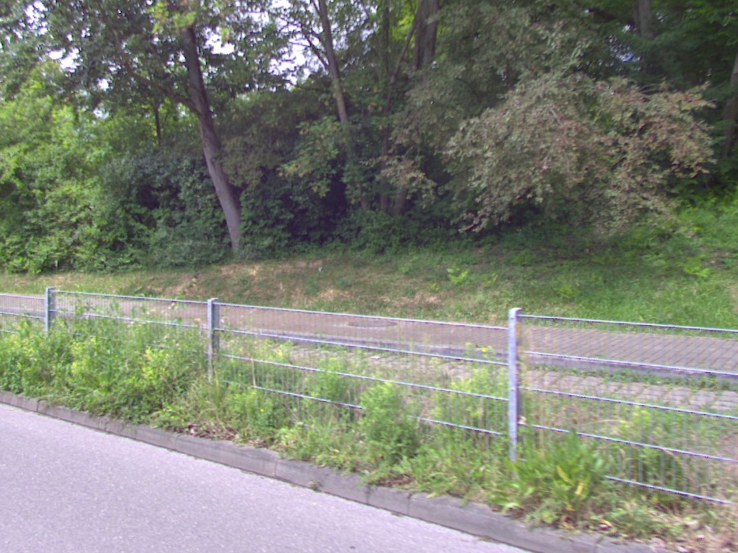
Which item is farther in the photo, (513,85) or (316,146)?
(316,146)

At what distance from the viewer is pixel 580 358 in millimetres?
7605

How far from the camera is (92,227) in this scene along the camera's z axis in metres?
18.6

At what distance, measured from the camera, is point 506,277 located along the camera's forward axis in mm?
12361

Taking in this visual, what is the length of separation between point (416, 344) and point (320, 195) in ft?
25.0

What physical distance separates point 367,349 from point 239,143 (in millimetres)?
8129

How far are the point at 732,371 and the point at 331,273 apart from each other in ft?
28.3

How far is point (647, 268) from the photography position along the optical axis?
466 inches

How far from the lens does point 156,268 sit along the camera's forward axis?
1774cm

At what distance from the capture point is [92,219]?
61.4 feet

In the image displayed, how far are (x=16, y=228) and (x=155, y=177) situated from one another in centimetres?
619

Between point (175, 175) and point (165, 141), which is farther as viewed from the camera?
point (165, 141)

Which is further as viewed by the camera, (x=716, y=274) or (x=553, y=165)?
(x=716, y=274)

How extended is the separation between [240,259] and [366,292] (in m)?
4.23

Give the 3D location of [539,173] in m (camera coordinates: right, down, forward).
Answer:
(2.47, -1.48, 10.43)

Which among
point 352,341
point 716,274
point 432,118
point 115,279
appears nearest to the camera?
point 352,341

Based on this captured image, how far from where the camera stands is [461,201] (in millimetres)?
15739

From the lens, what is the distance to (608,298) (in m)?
10.7

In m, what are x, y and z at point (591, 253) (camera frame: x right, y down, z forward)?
(3.98, -0.44, 13.06)

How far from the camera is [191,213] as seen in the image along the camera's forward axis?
1693cm

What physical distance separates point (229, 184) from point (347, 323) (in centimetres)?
673

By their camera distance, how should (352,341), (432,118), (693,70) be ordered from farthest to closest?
(693,70) → (432,118) → (352,341)

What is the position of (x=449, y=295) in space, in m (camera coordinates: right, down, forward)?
(1.36, 0.30, 12.14)
